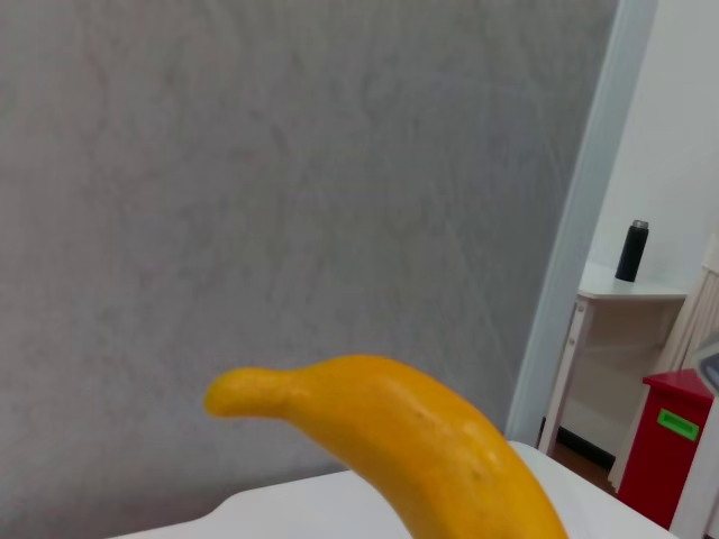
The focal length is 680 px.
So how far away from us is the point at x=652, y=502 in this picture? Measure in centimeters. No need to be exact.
183 cm
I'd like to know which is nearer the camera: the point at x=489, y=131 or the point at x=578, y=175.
the point at x=489, y=131
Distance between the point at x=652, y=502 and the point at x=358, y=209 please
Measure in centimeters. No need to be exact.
159 cm
